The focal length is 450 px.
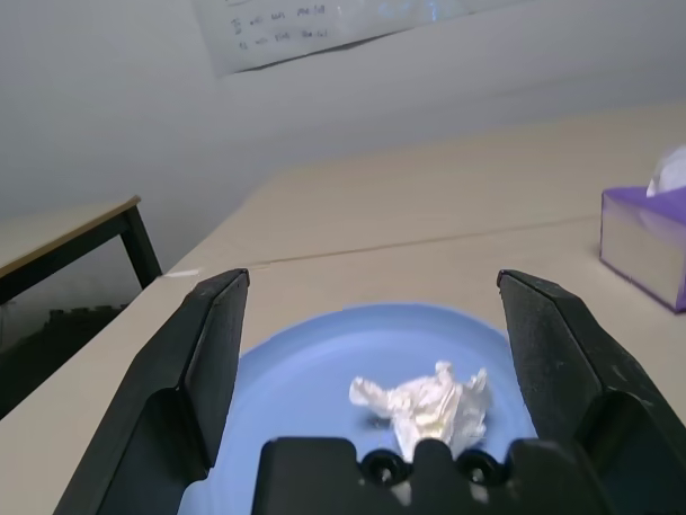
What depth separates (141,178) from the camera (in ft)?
5.50

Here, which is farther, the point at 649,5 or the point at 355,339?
the point at 649,5

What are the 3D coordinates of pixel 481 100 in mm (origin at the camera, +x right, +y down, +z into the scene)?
(443, -502, 1403)

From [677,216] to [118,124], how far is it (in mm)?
1747

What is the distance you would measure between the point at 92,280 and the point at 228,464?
6.691 ft

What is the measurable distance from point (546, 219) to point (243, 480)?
39.3 cm

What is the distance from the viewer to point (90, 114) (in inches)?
63.07

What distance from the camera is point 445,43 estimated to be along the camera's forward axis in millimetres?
1353

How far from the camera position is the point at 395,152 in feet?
3.23

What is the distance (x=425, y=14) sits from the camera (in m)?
1.33

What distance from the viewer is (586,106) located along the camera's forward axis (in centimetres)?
136.5

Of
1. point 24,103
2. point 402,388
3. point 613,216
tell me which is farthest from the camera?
point 24,103

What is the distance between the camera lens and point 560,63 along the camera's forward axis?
4.357 ft

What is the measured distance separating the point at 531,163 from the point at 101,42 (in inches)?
59.31

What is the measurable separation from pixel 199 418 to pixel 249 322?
315 millimetres

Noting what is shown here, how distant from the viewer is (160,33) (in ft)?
4.77

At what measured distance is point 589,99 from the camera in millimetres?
1355

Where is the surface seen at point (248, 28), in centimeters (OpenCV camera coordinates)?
(-30.6, -74.1, 141.3)

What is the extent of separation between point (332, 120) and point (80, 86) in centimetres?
92.4

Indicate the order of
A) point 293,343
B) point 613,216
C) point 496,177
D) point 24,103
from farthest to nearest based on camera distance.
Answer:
1. point 24,103
2. point 496,177
3. point 613,216
4. point 293,343

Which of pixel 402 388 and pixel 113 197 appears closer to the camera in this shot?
pixel 402 388

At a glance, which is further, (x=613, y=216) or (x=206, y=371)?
(x=613, y=216)

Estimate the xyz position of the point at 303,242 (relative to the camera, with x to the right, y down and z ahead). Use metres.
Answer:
(-0.051, -0.019, 0.564)
